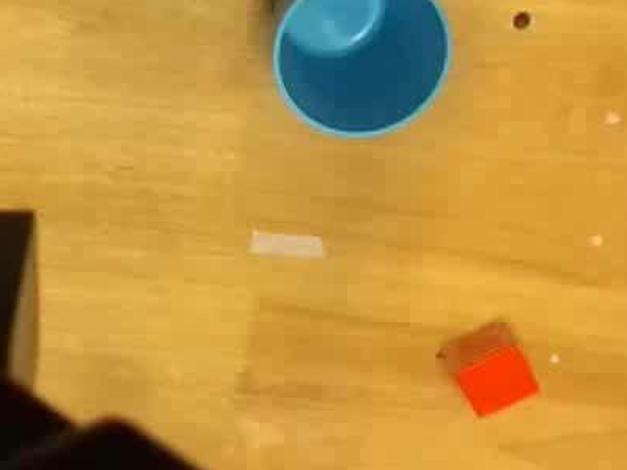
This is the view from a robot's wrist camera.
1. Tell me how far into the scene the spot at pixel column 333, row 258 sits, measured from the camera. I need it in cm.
63.8 cm
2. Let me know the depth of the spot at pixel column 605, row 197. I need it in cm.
63.9 cm
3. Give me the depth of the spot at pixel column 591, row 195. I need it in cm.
63.8 cm
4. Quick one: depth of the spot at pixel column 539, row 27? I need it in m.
0.596 m
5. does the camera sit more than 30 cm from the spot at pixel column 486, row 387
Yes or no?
yes
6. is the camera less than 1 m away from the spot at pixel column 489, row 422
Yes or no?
yes
